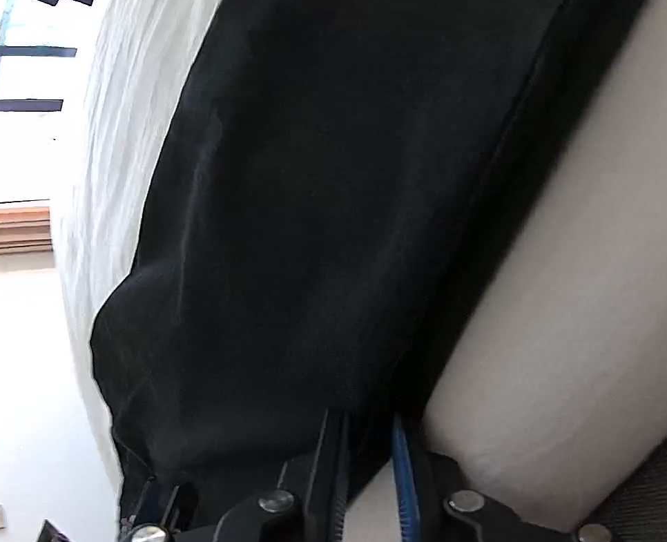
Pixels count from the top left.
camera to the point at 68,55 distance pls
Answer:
Approximately 216.0 centimeters.
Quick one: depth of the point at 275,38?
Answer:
Estimated at 15.4 centimeters.
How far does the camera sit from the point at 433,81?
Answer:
Estimated at 10.9 centimeters.
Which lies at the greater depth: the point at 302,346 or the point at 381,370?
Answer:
It would be the point at 302,346.
